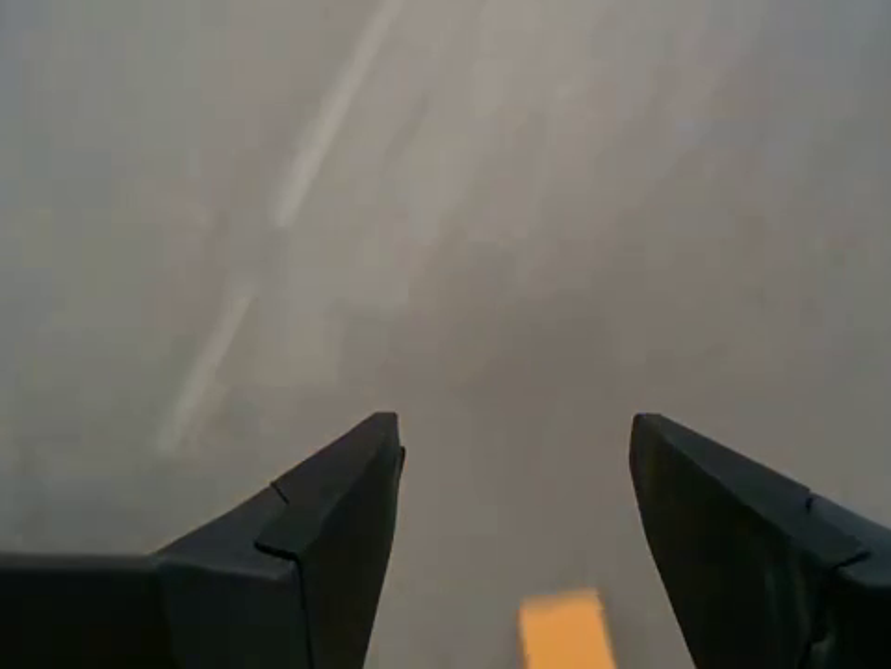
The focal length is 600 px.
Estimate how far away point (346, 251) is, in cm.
21.6
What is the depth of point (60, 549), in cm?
22.9
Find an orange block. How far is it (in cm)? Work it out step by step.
Pixel: (563, 629)
Opposite edges: (522, 641), (606, 627)
Size in pixels = sqrt((606 - 522)^2 + (641 - 627)^2) = 85 px
Real size ≈ 3.3 cm
Depth = focal length * real size / size in pixels = 600 * 3.3 / 85 = 23.3 cm
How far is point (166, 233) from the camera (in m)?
0.216
